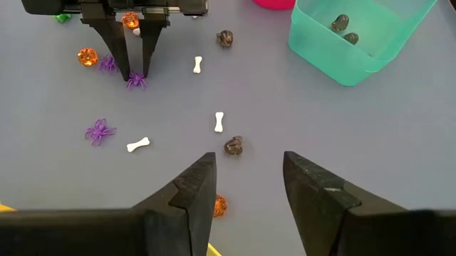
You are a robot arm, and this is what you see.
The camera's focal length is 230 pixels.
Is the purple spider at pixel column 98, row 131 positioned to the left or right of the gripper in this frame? left
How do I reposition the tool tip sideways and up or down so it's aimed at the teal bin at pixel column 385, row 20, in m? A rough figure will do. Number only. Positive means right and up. +0.23, +0.09
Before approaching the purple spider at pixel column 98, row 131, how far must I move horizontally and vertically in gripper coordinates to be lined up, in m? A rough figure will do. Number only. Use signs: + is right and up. -0.16, -0.04
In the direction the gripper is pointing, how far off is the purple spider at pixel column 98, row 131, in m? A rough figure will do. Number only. 0.15
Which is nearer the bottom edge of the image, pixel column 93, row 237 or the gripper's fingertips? Pixel column 93, row 237.
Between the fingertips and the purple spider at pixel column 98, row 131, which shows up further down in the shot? The fingertips.
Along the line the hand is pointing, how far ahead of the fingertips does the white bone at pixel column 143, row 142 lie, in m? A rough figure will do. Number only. 0.14
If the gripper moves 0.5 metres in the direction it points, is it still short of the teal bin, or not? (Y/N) N.
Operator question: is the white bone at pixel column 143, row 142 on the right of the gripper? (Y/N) N.
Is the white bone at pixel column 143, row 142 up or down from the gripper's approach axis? down
